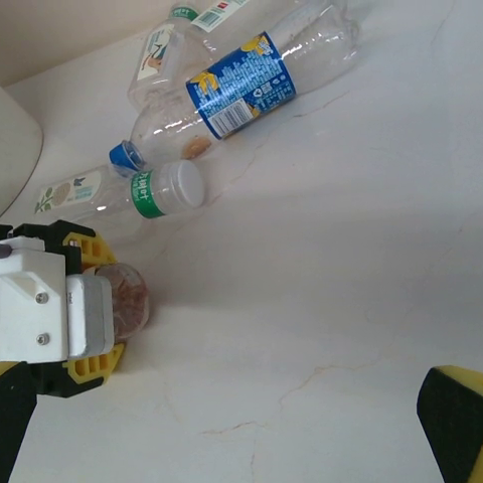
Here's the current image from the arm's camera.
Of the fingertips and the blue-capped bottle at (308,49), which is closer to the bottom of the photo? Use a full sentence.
The fingertips are closer to the bottom edge than the blue-capped bottle at (308,49).
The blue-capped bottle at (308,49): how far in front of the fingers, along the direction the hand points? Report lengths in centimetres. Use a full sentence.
The fingertips would draw level with the blue-capped bottle at (308,49) after a forward move of 28.0 cm.
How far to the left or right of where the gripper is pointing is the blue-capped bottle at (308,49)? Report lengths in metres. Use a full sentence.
The left-right offset of the blue-capped bottle at (308,49) with respect to the end effector is 0.066 m right.
